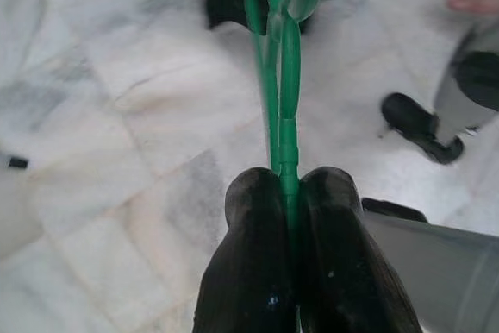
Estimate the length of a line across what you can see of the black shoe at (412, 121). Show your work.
Actual size ≈ 19.4 cm
Edge pixels: (383, 100), (459, 157)
Apparent size = √((459 − 383)² + (157 − 100)²) = 95 px
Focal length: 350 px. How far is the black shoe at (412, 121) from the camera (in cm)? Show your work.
Distance from the camera = focal length × actual size / apparent size = 350 × 19.4 / 95 = 71.5 cm
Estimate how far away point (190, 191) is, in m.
0.73
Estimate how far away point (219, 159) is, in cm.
73.2
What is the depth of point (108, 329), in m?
0.72
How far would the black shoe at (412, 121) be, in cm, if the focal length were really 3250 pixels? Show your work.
Distance from the camera = focal length × actual size / apparent size = 3250 × 19.4 / 95 = 663.7 cm
